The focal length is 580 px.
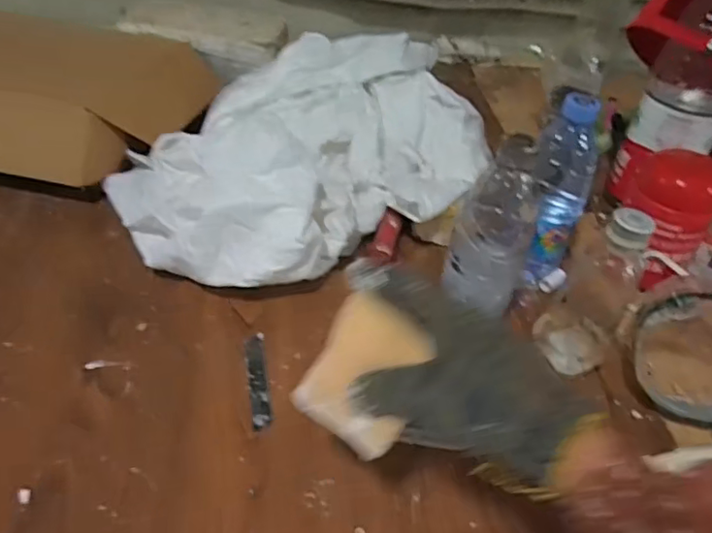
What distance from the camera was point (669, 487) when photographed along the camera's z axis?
25.8cm

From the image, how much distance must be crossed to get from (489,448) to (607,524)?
0.060m

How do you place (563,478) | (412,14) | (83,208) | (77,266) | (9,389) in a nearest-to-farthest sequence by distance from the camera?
(563,478)
(9,389)
(77,266)
(83,208)
(412,14)

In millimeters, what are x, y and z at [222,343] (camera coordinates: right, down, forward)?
(-120, 69, 525)

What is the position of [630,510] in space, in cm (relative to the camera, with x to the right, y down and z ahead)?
(12.1, 10.8, 25.8)

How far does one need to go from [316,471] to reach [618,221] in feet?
0.973

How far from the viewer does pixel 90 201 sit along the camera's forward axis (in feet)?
2.163

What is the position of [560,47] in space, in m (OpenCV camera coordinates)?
(0.381, -0.410, 1.088)

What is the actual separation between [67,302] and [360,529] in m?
0.347

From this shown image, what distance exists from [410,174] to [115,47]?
18.78 inches

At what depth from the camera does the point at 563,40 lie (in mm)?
1088

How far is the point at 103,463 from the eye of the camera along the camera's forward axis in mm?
432

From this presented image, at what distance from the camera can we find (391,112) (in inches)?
28.63

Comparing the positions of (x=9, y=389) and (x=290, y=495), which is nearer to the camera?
(x=290, y=495)

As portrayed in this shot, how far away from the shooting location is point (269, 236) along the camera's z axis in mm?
527

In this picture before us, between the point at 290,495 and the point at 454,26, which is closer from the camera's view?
the point at 290,495

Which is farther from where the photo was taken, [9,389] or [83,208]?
[83,208]

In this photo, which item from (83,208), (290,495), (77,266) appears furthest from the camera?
(83,208)

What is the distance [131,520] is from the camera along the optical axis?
406 mm

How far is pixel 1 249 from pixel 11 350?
0.500 feet

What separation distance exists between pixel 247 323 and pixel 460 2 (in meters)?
0.830

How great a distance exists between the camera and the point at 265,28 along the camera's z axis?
2.763ft

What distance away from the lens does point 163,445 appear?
0.451m
